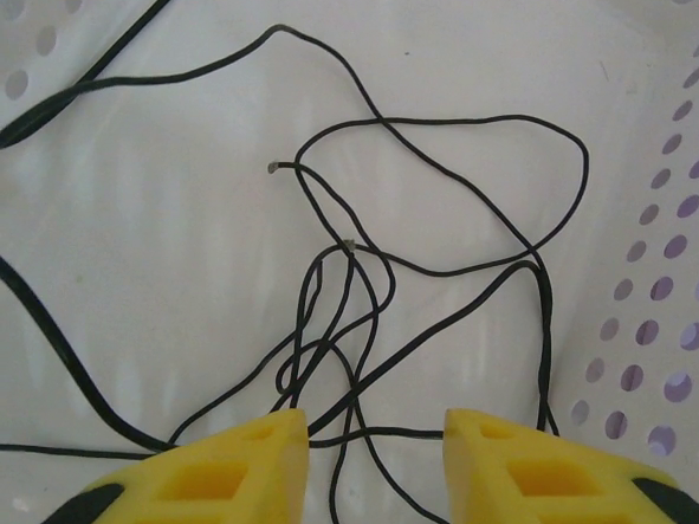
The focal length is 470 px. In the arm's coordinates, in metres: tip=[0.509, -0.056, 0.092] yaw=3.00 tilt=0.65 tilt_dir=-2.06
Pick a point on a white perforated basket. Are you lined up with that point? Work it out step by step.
White perforated basket: at (698, 269)
Going straight down, the gripper lands at: (326, 392)
Error right in the image ~ 0.101 m
Error up in the image ~ 0.037 m
Image right, in the arm's axes = (cos(yaw), sin(yaw)) = (cos(3.00), sin(3.00)) = (-0.990, 0.141)
Image up, in the arm's axes = (-sin(yaw), cos(yaw)) = (-0.141, -0.990)
Move = error right * image right + error up * image up = 0.101 * (-0.990, 0.141) + 0.037 * (-0.141, -0.990) = (-0.105, -0.022) m
Target = tip + move = (0.509, -0.056) + (-0.105, -0.022) = (0.404, -0.078) m
Length of the move = sqrt((-0.105)**2 + (-0.022)**2) = 0.107 m
Lined up (within 0.02 m)? 0.107 >= 0.02, so no
